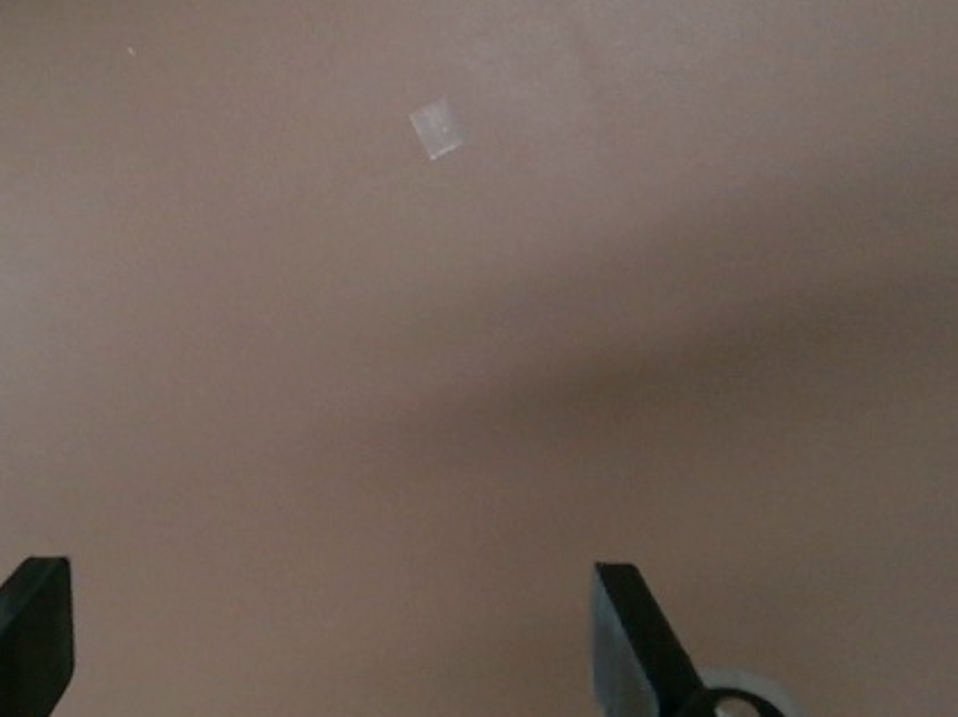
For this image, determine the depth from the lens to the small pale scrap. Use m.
0.528m
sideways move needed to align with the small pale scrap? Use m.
0.037m right
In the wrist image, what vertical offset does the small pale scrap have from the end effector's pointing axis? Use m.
0.104m up
